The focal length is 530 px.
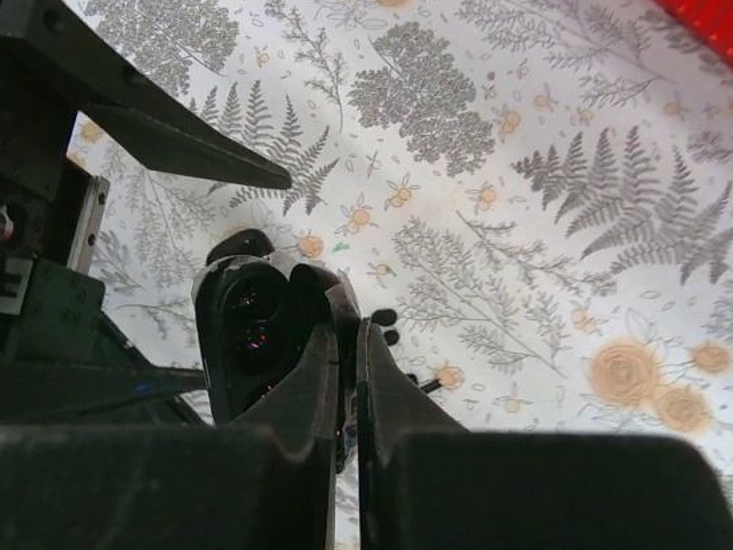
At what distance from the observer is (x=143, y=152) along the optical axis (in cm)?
23.1

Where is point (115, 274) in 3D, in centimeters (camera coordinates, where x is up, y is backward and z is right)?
(0.1, -42.5, -20.6)

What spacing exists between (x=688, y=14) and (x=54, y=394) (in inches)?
16.87

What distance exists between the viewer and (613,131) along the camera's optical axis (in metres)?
0.37

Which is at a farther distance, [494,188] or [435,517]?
[494,188]

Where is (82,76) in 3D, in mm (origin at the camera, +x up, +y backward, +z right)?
(70, -180, -100)

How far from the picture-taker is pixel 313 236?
0.40m

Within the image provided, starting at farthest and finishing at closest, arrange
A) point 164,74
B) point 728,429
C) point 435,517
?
point 164,74 → point 728,429 → point 435,517

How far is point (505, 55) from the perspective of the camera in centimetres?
39.0

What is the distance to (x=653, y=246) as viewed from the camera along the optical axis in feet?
1.19

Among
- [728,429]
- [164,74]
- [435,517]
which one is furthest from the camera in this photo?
[164,74]

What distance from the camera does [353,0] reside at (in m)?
0.41

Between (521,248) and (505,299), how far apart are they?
0.125 feet

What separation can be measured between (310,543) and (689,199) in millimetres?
386

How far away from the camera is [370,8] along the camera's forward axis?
41.1cm

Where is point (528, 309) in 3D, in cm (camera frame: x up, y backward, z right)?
(-2.4, -37.1, 11.3)

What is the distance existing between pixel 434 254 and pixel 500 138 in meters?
0.10

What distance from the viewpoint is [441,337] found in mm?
379

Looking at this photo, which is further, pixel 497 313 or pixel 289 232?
pixel 289 232

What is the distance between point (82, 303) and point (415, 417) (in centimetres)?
19.2

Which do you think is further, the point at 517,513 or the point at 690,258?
the point at 690,258

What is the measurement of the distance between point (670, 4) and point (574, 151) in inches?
4.60

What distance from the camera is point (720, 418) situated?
346 millimetres
